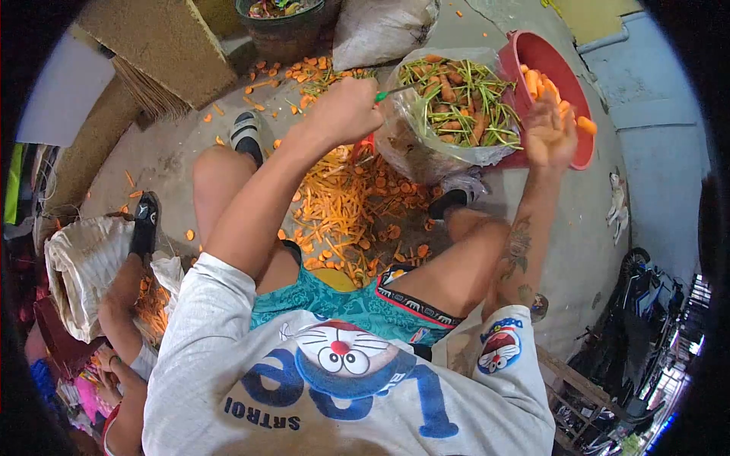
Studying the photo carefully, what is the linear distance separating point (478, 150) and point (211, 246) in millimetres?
533

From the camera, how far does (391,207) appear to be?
856mm

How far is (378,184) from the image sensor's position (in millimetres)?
840

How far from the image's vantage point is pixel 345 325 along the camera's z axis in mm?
300

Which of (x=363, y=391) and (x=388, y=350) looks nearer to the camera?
(x=363, y=391)

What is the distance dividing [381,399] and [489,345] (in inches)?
6.82

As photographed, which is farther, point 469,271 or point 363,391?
point 469,271

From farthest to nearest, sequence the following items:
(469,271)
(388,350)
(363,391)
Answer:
(469,271) → (388,350) → (363,391)

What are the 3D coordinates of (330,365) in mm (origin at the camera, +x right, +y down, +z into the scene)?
(-37, 158, 242)

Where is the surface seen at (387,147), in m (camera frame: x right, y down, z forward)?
(0.072, -0.240, 0.637)

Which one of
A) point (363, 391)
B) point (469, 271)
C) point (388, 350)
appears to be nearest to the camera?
point (363, 391)

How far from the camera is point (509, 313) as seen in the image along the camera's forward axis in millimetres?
295

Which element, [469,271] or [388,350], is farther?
[469,271]

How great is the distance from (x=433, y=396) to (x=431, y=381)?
20 millimetres

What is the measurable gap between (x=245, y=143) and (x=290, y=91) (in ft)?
0.902

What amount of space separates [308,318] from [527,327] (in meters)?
0.361

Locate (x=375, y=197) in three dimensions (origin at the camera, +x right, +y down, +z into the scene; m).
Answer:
(0.051, -0.124, 0.850)

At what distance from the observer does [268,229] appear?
0.271 m

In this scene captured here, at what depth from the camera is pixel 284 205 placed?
269mm

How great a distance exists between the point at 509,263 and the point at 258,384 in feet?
1.241

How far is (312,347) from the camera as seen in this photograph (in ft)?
0.823

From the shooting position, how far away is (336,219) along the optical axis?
2.722 ft

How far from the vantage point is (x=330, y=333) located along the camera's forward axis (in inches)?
11.11
